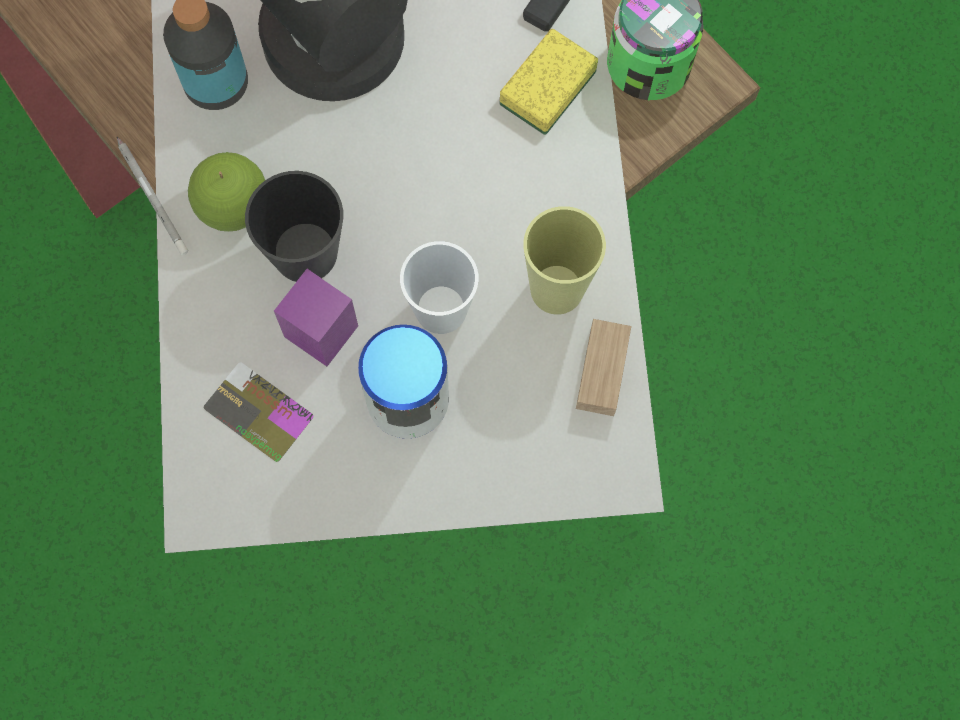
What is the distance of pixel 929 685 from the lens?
2.173 m

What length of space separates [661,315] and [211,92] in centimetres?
112.4

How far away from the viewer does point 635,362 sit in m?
1.330

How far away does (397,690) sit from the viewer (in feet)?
7.107

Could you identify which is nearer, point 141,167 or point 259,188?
point 259,188

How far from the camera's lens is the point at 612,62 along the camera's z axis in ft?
4.532

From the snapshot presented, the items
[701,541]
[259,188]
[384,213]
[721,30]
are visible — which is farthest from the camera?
[721,30]

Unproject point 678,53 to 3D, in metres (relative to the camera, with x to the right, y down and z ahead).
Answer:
(0.179, -0.277, 1.323)

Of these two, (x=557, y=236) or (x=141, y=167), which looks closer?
(x=557, y=236)

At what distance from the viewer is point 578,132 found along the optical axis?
4.575 ft

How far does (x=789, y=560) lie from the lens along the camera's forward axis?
222.4cm

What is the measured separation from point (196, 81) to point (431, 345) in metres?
0.351

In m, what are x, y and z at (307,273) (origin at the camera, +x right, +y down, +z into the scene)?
(-0.150, -0.075, 1.272)

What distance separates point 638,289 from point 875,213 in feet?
1.351

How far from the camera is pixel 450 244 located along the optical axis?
127.1 cm

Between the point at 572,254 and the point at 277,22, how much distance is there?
0.361m

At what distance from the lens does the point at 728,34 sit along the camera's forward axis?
8.123ft
